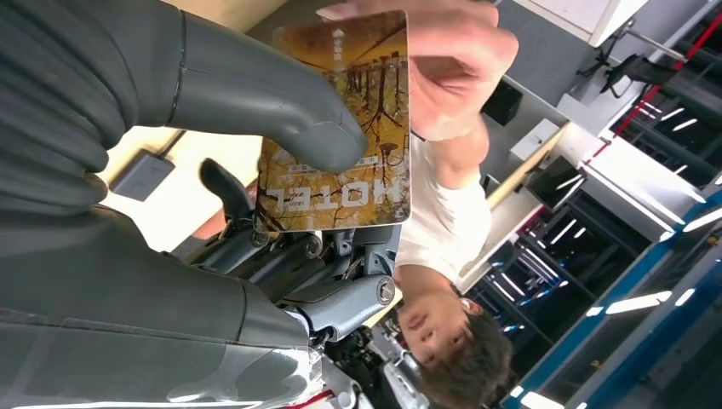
1. Could you tell me how far apart the point at [500, 187] and the point at [530, 106] really are? Answer in meters. A rough figure will do. Reply in plain English.
Between the point at [500, 187] and the point at [530, 106], the distance is 0.7 meters.
2. More than 6 meters between the camera and the point at [672, 371]?
No
3. closest to cam between the point at [602, 379] and the point at [530, 106]? Reply in plain English.
Measured from the camera, the closer of the point at [602, 379] and the point at [530, 106] is the point at [530, 106].
4. The point at [547, 163] — depth? Answer in meters. A rough figure will do. Reply in plain English.
In camera coordinates, the point at [547, 163] has a depth of 2.7 meters.
5. Find the depth of the point at [500, 187]. Answer in meters. A rough figure will do. Reply in plain English.
In camera coordinates, the point at [500, 187] has a depth of 2.5 meters.
6. From the camera, how far is the point at [527, 113]? Answer in meters. A rough figure will do. Reply in plain English.
From the viewpoint of this photo, the point at [527, 113] is 2.7 meters away.
